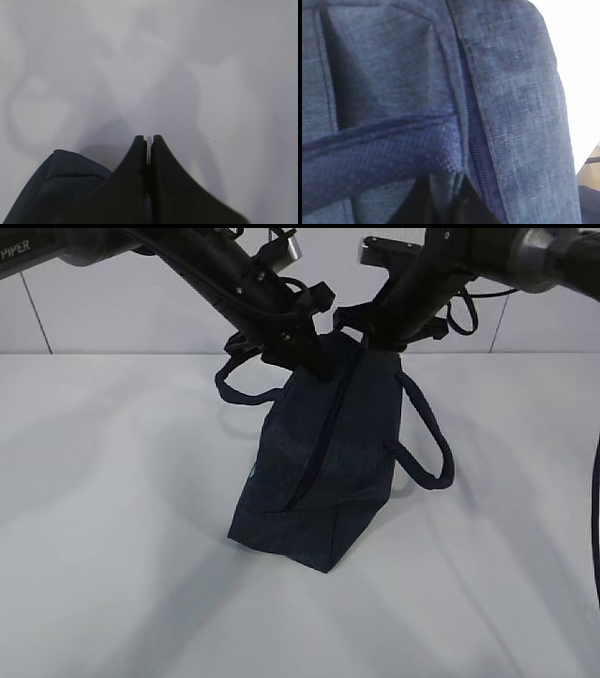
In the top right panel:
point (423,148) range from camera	10.4 cm
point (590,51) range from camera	55.3 cm
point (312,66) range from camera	12.1 cm
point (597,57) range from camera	57.0 cm
